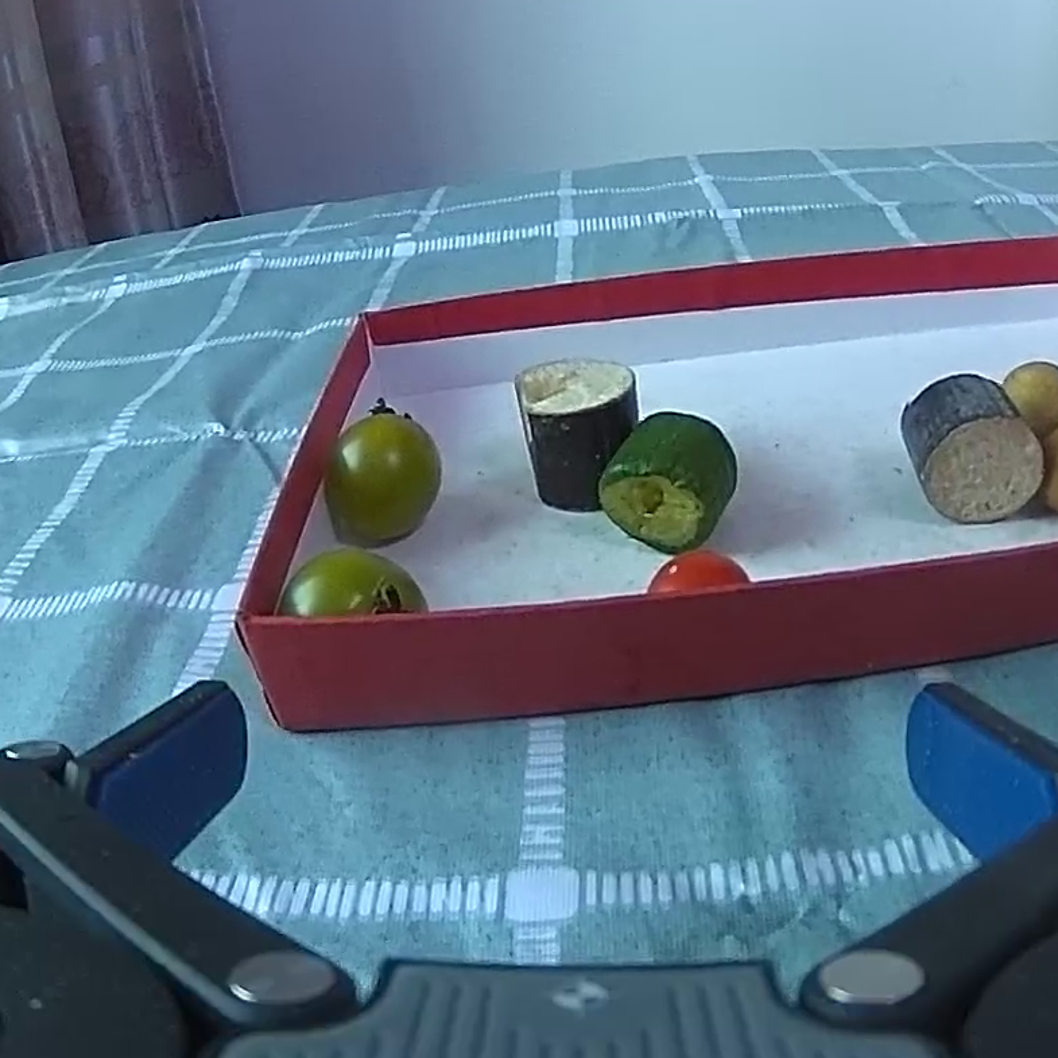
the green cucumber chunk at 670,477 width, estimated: 32 mm
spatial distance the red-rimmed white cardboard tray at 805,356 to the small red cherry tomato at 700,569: 167 mm
